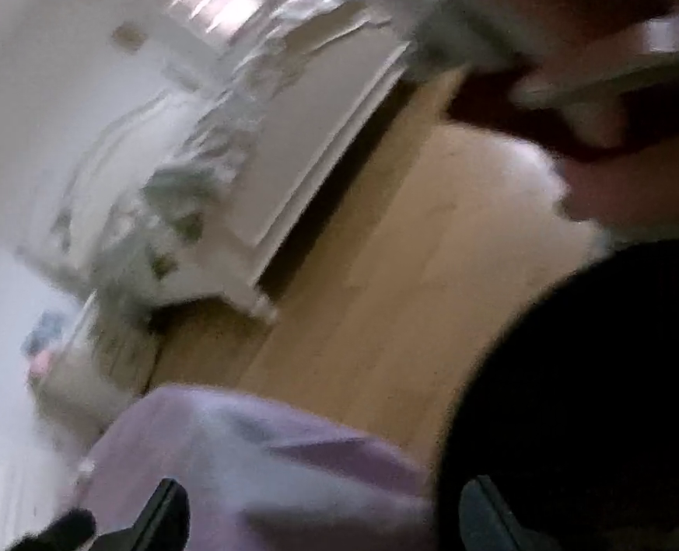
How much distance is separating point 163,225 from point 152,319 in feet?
5.517

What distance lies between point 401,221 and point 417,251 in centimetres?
21.6

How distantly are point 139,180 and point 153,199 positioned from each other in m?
2.016

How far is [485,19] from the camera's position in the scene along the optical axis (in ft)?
1.041

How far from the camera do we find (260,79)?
1842 mm

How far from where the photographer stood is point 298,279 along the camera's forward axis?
191.6 centimetres

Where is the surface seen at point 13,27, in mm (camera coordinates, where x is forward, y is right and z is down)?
(2959, -2617, -2266)

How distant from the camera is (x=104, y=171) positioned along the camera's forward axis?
3326 mm

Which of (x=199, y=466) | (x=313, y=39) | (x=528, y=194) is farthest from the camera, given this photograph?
(x=313, y=39)

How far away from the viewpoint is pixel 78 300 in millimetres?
3134

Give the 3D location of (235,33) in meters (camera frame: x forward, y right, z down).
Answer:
(3.828, -0.874, -2.191)

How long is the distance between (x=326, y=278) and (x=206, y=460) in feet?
4.808

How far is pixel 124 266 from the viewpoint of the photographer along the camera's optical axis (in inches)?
103.95

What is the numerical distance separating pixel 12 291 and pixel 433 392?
3017 millimetres

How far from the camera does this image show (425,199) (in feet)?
5.205

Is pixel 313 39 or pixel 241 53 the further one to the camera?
pixel 241 53

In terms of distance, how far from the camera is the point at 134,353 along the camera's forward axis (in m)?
2.760

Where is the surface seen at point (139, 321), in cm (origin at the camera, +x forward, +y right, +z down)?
(296.2, -131.0, 26.6)

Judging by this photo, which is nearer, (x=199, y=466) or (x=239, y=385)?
(x=199, y=466)

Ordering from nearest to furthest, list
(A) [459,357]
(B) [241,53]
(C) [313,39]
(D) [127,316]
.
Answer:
(A) [459,357] → (C) [313,39] → (D) [127,316] → (B) [241,53]

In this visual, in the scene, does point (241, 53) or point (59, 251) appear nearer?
point (59, 251)

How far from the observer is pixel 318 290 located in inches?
68.09

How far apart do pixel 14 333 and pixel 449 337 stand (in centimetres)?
279.1
